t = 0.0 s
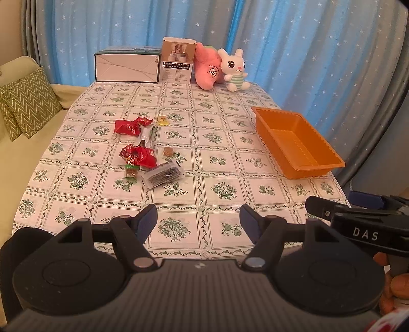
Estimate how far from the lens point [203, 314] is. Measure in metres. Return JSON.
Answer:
{"estimate_m": 0.039}
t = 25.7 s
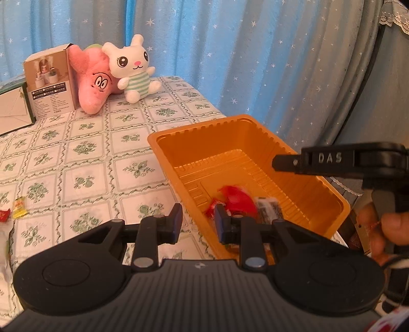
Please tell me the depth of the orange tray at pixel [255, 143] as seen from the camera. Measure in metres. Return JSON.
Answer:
{"estimate_m": 0.359}
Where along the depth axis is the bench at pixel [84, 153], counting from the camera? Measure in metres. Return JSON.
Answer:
{"estimate_m": 0.325}
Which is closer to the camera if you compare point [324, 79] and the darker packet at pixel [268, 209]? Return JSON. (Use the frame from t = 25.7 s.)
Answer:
{"estimate": "darker packet at pixel [268, 209]"}
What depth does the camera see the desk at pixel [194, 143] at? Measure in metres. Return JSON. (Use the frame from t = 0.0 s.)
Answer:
{"estimate_m": 0.482}
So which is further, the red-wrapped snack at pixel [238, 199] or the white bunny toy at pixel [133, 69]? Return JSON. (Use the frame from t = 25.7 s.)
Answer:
{"estimate": "white bunny toy"}
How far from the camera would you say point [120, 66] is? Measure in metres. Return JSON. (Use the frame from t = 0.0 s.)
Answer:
{"estimate_m": 0.648}
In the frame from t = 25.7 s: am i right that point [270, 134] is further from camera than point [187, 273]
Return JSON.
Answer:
{"estimate": true}
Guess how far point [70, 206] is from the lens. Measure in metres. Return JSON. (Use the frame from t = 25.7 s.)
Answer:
{"estimate_m": 0.243}
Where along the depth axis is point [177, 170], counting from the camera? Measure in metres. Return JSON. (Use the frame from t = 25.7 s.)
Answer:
{"estimate_m": 0.327}
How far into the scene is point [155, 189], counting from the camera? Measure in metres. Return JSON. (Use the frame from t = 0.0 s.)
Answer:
{"estimate_m": 0.360}
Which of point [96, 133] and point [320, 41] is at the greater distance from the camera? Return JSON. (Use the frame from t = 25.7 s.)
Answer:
{"estimate": "point [320, 41]"}
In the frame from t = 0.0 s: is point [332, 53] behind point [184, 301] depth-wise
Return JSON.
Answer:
{"estimate": true}
